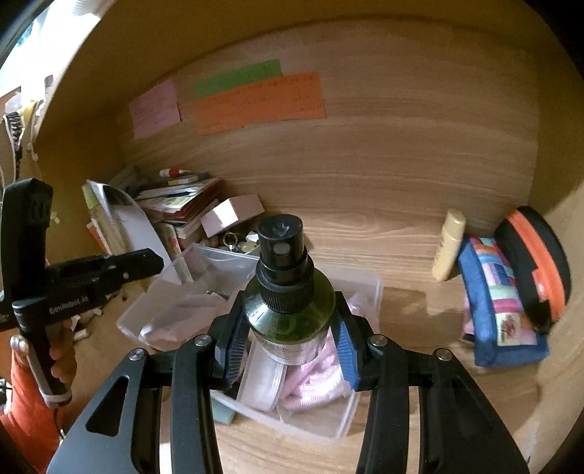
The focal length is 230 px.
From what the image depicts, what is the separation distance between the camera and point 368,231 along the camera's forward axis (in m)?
0.326

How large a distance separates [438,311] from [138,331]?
0.377 metres

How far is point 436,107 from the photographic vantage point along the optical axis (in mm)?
189

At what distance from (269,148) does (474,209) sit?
0.310 metres

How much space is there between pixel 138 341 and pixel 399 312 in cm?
30.3

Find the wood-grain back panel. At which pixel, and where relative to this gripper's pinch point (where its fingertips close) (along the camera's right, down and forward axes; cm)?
(402, 146), offset (14.0, -15.6, 10.8)

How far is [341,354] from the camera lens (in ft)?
0.274

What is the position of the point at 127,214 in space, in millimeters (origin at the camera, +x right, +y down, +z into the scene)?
(-268, -46, 307)

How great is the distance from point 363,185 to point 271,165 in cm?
13.5

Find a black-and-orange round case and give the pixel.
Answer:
[537,263]

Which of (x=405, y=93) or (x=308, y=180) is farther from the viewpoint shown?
(x=308, y=180)

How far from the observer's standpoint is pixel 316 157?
0.945ft

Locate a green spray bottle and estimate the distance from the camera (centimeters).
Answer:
[288,292], 7.6 centimeters

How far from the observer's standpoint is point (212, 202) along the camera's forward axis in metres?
0.355

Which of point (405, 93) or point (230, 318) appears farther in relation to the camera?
point (405, 93)

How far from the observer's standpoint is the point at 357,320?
0.092 m

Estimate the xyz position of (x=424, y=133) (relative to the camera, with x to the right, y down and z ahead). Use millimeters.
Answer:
(166, -132, 215)

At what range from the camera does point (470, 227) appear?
25.1 cm

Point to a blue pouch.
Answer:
(502, 310)

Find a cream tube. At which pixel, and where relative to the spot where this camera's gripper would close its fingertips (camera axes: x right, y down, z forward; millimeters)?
(448, 252), offset (205, -24, 109)

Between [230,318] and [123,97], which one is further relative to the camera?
[123,97]

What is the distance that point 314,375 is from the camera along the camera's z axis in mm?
150
